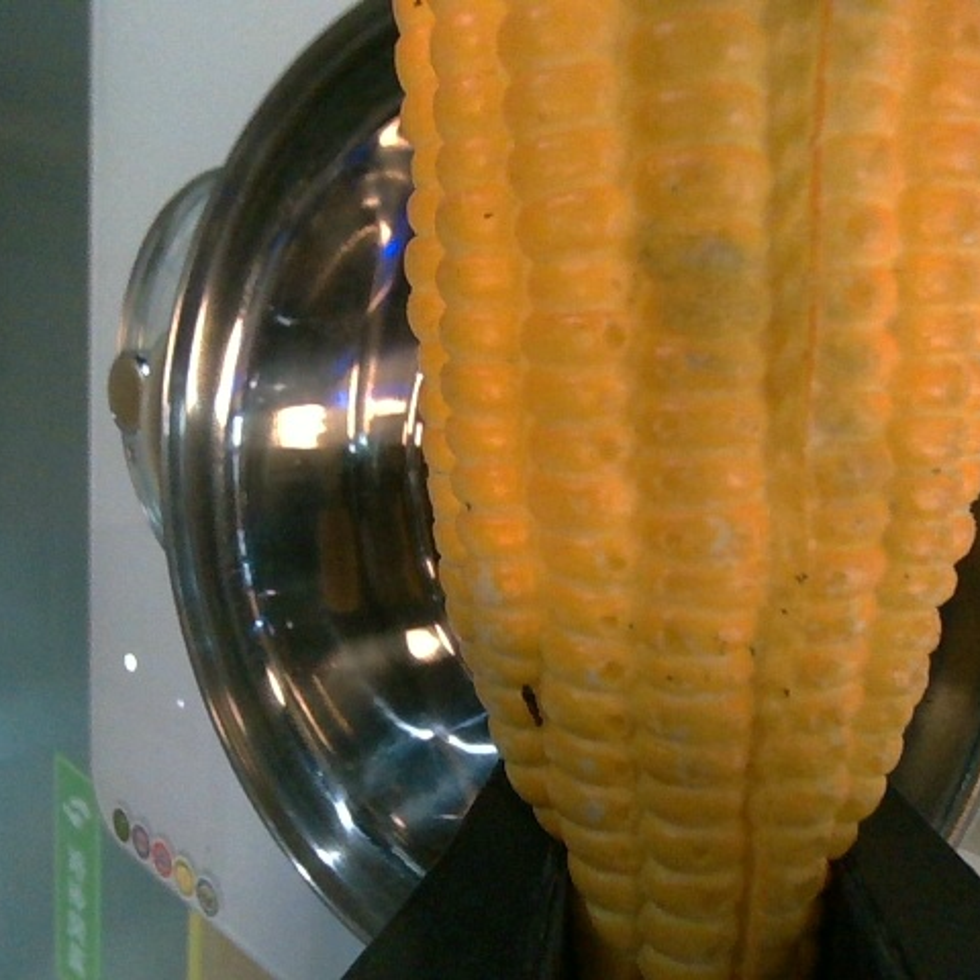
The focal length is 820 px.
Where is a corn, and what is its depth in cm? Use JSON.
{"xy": [707, 270], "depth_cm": 5.7}
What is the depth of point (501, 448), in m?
0.06
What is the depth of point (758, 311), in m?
0.06
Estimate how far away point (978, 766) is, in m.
0.13
